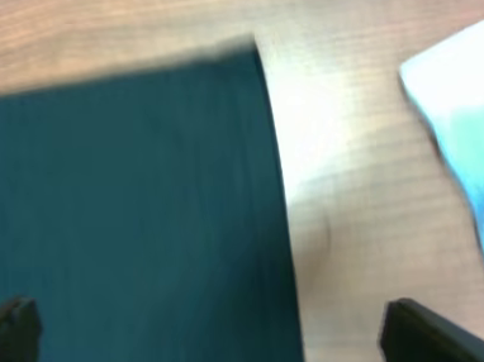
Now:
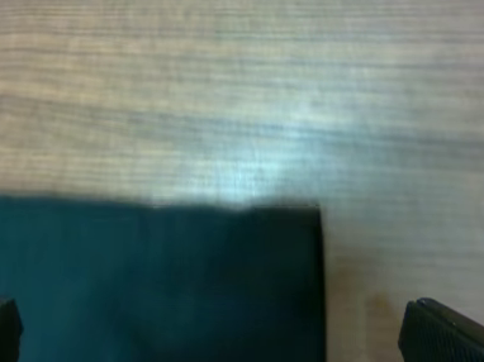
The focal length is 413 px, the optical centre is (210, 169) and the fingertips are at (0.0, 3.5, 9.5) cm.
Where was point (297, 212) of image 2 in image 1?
[240, 39]
